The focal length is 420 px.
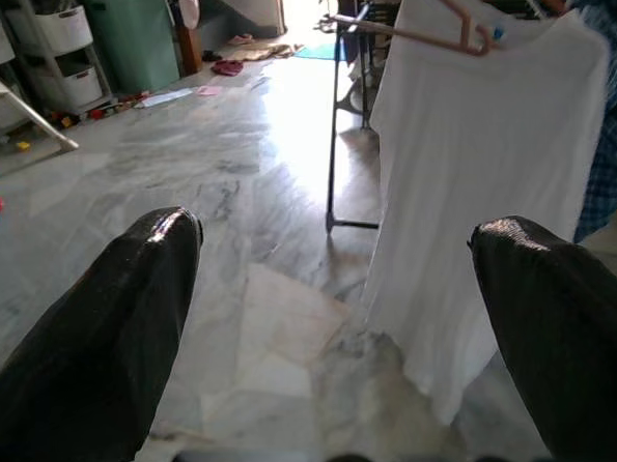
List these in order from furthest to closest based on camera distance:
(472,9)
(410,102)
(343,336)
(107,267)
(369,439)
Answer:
(343,336)
(369,439)
(410,102)
(472,9)
(107,267)

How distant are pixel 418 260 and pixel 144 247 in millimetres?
754

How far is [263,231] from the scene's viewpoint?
1357 millimetres

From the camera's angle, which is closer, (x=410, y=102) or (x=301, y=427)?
(x=410, y=102)

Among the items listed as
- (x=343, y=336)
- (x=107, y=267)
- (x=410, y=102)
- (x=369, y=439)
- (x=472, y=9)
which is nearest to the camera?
(x=107, y=267)

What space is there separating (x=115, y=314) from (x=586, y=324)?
0.234 ft

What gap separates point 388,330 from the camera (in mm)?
967

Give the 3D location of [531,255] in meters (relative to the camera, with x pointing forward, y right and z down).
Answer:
(0.080, 0.042, 0.005)

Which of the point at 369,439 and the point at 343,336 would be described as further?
the point at 343,336

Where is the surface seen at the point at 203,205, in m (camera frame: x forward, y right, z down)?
(1.486, -0.371, -0.089)

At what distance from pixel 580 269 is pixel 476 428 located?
3.003 ft

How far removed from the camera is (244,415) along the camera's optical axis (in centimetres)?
89.9

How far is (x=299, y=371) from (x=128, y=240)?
0.95 metres

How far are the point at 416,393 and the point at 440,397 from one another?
0.05m

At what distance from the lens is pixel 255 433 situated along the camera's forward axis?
87.3 cm

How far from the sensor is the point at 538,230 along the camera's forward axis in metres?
0.09

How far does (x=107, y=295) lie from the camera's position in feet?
0.21

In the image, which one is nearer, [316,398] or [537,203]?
[537,203]

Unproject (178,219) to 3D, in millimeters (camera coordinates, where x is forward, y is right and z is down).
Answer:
(91, -28, -3)

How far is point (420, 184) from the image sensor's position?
709mm

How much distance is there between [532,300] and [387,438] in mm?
872

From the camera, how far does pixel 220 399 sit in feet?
3.05

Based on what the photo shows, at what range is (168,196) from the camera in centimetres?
154.4
